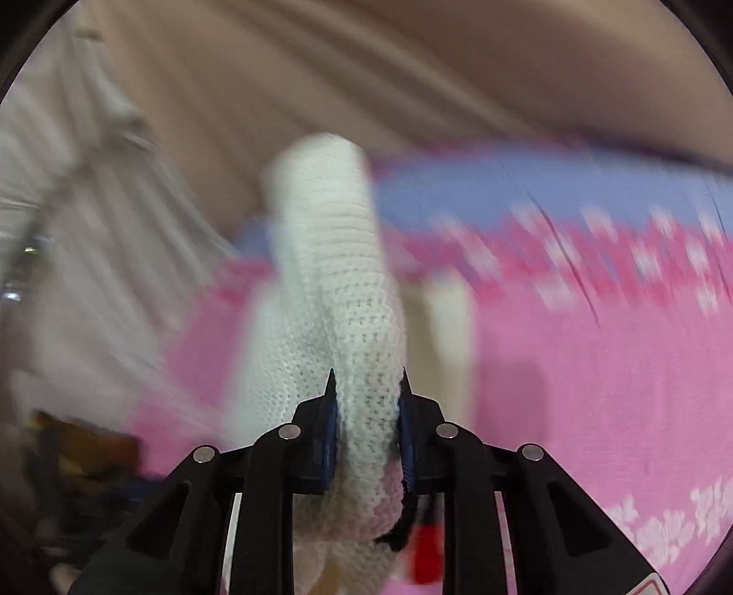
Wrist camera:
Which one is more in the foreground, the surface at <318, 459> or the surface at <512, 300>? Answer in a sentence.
That's the surface at <318, 459>.

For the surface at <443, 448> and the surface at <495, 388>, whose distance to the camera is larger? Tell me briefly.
Farther: the surface at <495, 388>

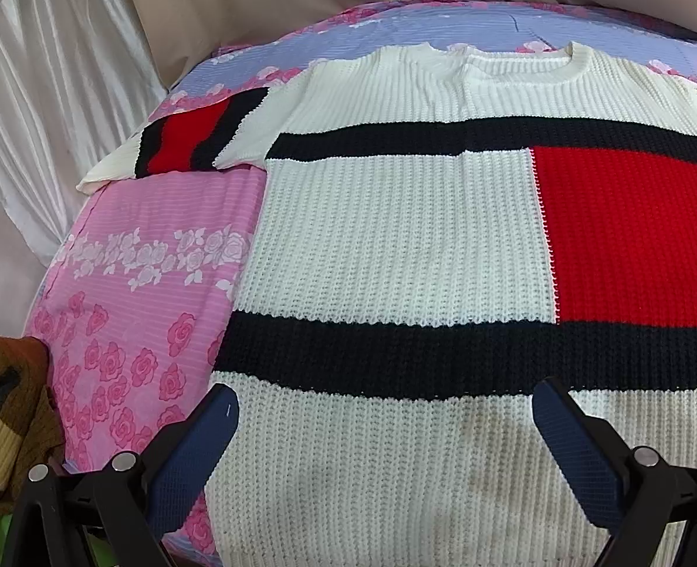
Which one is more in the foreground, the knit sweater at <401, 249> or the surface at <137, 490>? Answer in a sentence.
That's the surface at <137, 490>.

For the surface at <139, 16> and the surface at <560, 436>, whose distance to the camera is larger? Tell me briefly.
Farther: the surface at <139, 16>

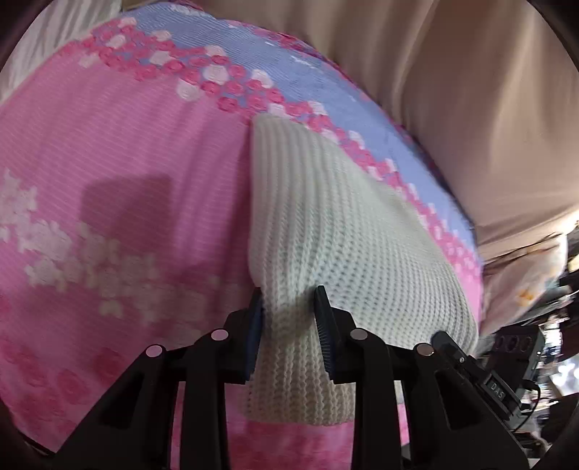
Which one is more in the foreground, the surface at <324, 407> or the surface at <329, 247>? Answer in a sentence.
That's the surface at <324, 407>.

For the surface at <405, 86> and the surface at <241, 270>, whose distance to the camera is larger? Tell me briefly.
Farther: the surface at <405, 86>

